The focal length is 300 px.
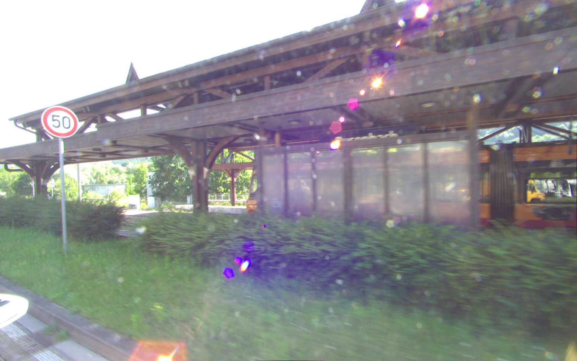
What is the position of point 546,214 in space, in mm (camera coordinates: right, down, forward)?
(9389, 1004, 10746)

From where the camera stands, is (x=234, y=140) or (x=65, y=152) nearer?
(x=234, y=140)

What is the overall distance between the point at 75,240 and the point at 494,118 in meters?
9.97

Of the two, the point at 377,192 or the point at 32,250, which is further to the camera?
the point at 32,250

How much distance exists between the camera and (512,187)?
37.3 ft

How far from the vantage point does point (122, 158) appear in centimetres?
1277

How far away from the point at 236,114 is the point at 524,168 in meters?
11.3

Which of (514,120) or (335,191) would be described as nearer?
(335,191)

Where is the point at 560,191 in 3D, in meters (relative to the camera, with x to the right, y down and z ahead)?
(11.06, 0.21, 12.01)

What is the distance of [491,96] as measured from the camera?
454 centimetres

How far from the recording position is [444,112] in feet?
19.1

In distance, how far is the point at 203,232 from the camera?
16.8 feet

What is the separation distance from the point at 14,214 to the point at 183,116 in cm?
792

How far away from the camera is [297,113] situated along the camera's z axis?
16.8 feet

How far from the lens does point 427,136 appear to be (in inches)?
175

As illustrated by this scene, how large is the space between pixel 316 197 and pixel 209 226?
1963mm

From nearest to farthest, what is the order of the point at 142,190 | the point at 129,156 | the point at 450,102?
the point at 450,102 < the point at 129,156 < the point at 142,190

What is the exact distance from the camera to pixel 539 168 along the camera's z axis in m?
10.8

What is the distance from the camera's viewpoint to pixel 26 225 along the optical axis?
973 centimetres

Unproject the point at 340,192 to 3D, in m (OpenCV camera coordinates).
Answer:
(0.91, 0.11, 5.18)

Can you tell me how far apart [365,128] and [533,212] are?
9.10 meters

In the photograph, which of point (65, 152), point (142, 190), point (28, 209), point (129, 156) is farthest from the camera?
point (142, 190)

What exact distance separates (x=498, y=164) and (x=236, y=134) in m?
10.4
